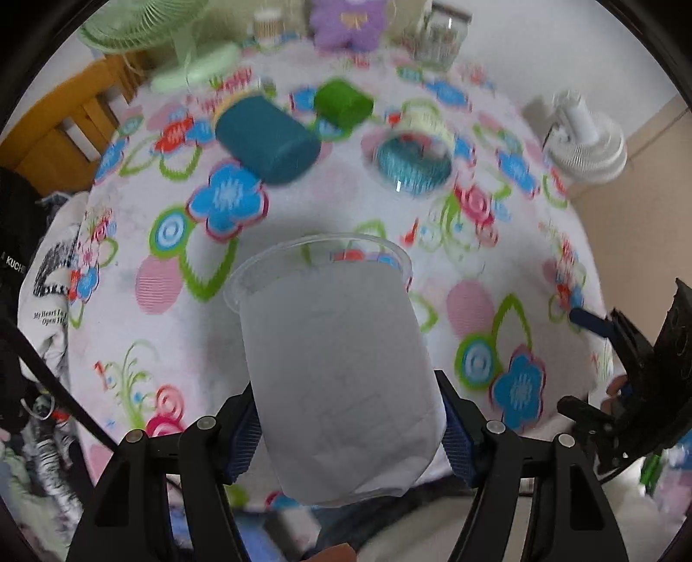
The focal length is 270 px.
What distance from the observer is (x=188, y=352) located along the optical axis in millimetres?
188

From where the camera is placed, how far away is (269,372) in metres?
0.081

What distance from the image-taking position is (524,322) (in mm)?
233

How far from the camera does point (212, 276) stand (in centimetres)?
20.4

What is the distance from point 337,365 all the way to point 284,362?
0.017 m

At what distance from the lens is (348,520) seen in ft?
0.952

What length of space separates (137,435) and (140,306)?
178 mm

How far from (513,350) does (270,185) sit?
0.938ft

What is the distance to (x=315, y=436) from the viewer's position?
72 millimetres

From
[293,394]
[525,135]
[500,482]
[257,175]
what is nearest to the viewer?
[500,482]

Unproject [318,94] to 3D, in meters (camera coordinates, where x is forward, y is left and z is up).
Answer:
(0.222, 0.032, 0.223)

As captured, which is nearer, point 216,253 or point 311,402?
point 311,402

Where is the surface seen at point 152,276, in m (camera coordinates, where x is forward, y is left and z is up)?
(0.196, 0.180, 0.023)

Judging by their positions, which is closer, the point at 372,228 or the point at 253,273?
the point at 253,273

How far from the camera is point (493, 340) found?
224 millimetres

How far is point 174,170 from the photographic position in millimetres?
220

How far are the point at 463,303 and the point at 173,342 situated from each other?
257mm

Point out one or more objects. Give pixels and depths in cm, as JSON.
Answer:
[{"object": "teal cup", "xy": [268, 138], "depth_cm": 18.4}, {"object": "green cup", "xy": [344, 104], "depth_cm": 21.6}, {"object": "frosted translucent plastic cup", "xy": [337, 359], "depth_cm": 7.6}]
